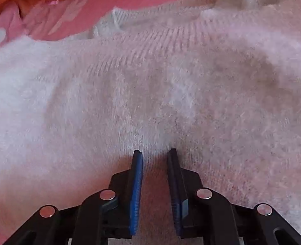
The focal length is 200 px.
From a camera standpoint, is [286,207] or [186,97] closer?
[286,207]

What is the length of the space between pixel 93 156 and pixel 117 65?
0.082 meters

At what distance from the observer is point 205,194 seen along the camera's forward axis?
0.255 feet

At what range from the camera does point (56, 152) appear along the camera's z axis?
0.147 metres

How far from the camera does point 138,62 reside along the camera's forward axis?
6.33 inches

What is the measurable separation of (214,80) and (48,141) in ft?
0.470

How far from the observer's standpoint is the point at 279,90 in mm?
106

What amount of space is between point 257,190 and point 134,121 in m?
0.089

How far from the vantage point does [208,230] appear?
0.063 meters

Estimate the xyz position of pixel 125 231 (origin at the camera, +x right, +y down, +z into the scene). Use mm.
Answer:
(-10, 43, 69)

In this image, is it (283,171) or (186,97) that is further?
(186,97)

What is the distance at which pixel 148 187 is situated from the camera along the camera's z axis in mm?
112

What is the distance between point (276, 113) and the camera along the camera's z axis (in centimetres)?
10.3

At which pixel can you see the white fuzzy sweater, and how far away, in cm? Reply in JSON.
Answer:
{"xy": [185, 98], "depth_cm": 12.9}

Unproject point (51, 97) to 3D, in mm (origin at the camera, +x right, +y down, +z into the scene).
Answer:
(-99, -24, 180)

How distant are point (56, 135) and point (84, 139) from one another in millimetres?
32

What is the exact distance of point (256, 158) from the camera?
0.097 meters
